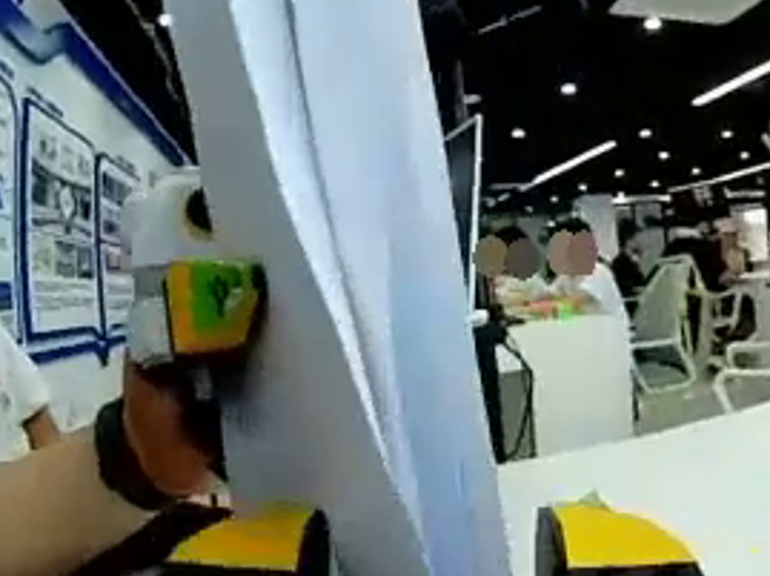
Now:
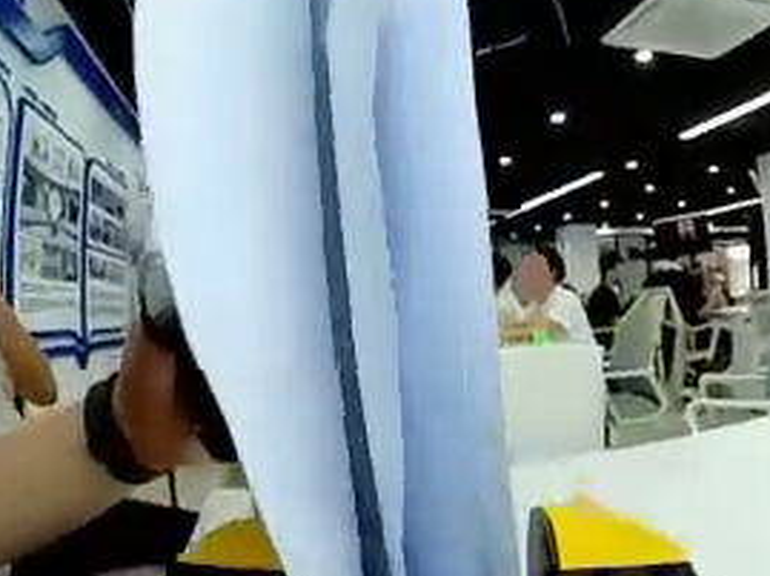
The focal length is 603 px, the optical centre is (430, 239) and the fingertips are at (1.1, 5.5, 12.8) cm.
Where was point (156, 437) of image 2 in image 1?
[170, 465]
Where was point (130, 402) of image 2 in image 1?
[139, 429]
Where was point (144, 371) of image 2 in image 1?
[147, 401]
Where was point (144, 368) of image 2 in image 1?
[147, 399]
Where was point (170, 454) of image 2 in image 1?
[187, 482]
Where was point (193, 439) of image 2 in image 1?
[205, 470]
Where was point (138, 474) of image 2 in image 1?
[157, 501]
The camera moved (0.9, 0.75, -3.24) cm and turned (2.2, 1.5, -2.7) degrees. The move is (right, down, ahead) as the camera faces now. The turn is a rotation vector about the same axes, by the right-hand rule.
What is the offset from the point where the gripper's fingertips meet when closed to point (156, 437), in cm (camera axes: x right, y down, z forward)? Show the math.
Same point in image 1: (170, 465)
Lens distortion: large, but it mostly cancels out here
With the camera's turn undone = (170, 465) rotated by (-2.2, -1.5, 2.7) degrees = (136, 481)
Parallax in y = 481 - 437 = 44 px
Pixels from centre = 481 - 239 = 242 px
Depth = (focal length * move down - pixels from centre * move ahead) / parallax = (603 * 0.75 - 242 * (-3.24)) / 44 = (452.25 - (-784.08)) / 44 = 1236.33 / 44 = 28.1 cm
Right of the camera ~ -14.4 cm
Down from the camera ~ 10.4 cm
From the fingertips = (right, down, depth) - fingertips = (-14.4, 10.4, 28.1) - (1.1, 5.5, 12.8) = (-15.5, 4.9, 15.3) cm
Between the fingers? no
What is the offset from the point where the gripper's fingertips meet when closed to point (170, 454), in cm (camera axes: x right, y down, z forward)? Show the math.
Same point in image 1: (187, 482)
Lens distortion: large, but it mostly cancels out here
With the camera's turn undone = (187, 482) rotated by (-2.2, -1.5, 2.7) degrees = (152, 500)
Parallax in y = 500 - 454 = 46 px
Pixels from centre = 500 - 239 = 261 px
Depth = (focal length * move down - pixels from centre * move ahead) / parallax = (603 * 0.75 - 261 * (-3.24)) / 46 = (452.25 - (-845.64)) / 46 = 1297.89 / 46 = 28.2 cm
Right of the camera ~ -13.7 cm
Down from the camera ~ 11.3 cm
From the fingertips = (right, down, depth) - fingertips = (-13.7, 11.3, 28.2) - (1.1, 5.5, 12.8) = (-14.8, 5.8, 15.4) cm
Between the fingers? no
